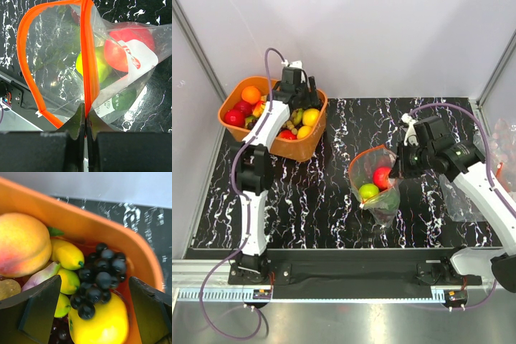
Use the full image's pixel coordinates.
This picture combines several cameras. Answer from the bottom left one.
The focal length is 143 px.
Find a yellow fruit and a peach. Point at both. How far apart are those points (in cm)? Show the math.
Yellow fruit: pixel (100, 325), depth ≈ 15.4 cm
Peach: pixel (15, 243), depth ≈ 15.0 cm
Offset in the image plane ≈ 12.6 cm
Depth offset = 15.4 - 15.0 = 0.4 cm
Total distance = √(offset in the image plane² + depth offset²) = √(12.6² + 0.4²) = 12.6 cm
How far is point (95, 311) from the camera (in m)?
0.158
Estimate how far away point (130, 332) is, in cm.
16.6
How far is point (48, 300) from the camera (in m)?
0.105
